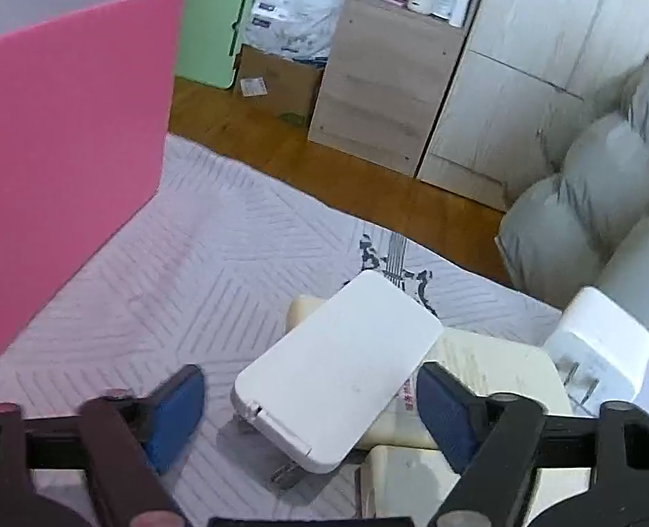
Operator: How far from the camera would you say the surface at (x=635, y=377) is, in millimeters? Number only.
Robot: 210
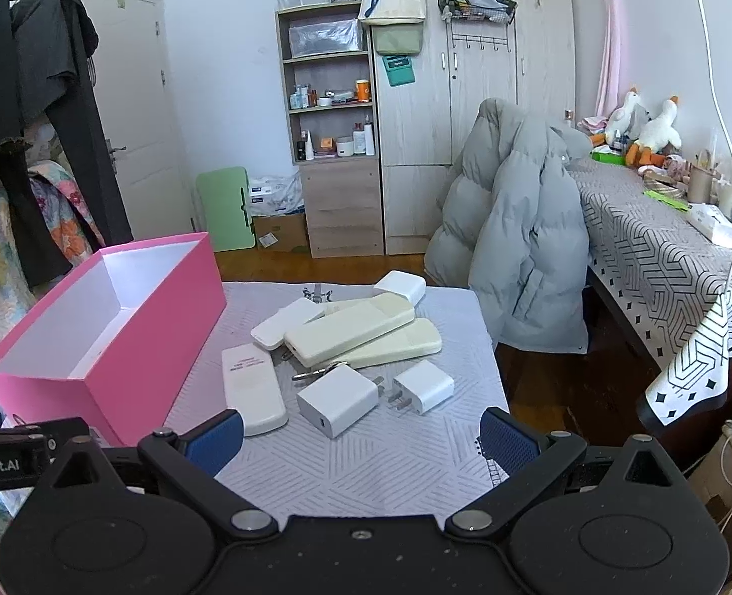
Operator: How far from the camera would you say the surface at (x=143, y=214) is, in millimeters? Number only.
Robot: 1817
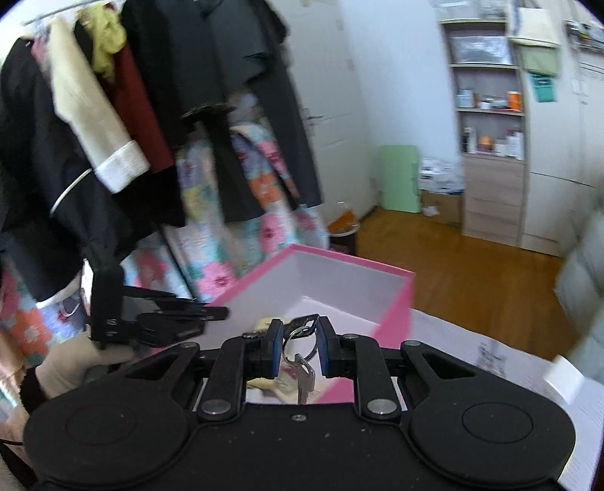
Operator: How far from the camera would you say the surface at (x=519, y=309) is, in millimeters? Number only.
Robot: 1132
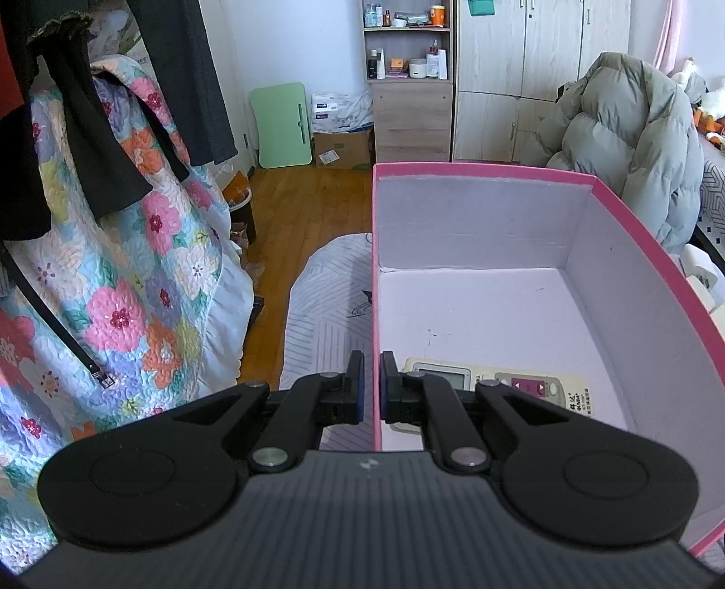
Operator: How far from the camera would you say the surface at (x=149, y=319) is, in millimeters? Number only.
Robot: 647
